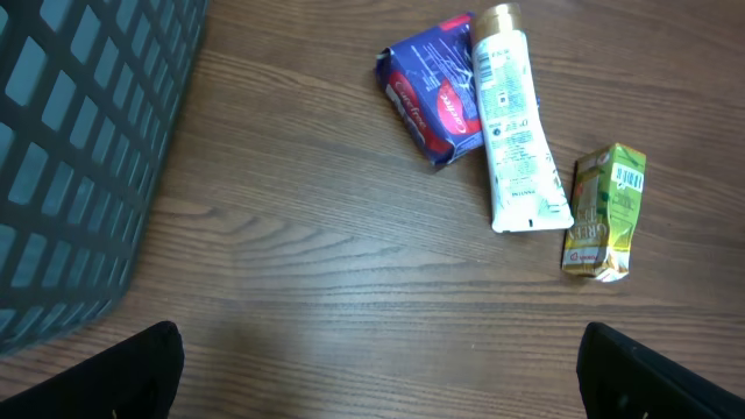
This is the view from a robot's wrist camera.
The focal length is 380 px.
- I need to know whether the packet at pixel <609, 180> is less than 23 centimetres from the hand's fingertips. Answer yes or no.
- No
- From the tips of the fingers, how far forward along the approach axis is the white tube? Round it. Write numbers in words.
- Twenty-six centimetres
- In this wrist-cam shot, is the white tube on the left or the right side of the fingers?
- Right
